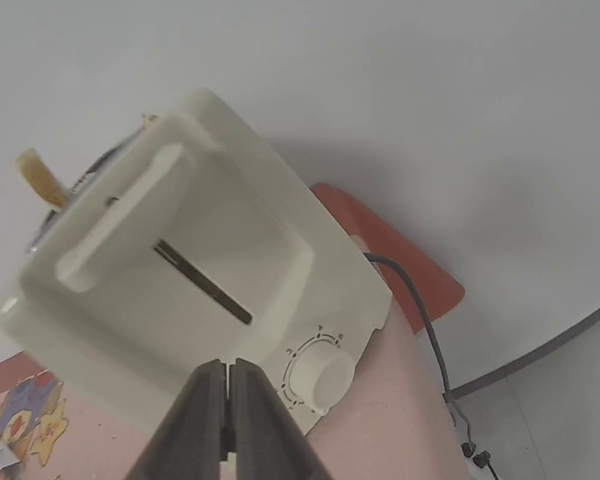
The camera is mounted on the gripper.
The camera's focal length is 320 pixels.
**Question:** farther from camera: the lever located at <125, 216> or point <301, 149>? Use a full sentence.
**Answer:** Between the lever located at <125, 216> and point <301, 149>, the more distant from the lens is point <301, 149>.

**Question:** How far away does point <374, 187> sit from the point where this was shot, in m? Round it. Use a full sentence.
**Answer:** Point <374, 187> lies at roughly 0.32 m from the camera.

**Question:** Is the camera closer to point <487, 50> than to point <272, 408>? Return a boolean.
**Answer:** false

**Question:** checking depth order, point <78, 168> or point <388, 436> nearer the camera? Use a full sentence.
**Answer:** Measured from the camera, the closer of point <78, 168> and point <388, 436> is point <388, 436>.

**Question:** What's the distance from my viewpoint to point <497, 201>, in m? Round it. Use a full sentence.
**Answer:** The estimated depth of point <497, 201> from the camera is 0.36 m.

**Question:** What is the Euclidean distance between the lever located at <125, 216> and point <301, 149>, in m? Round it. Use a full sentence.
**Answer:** distance from the lever located at <125, 216> to point <301, 149> is roughly 0.23 m

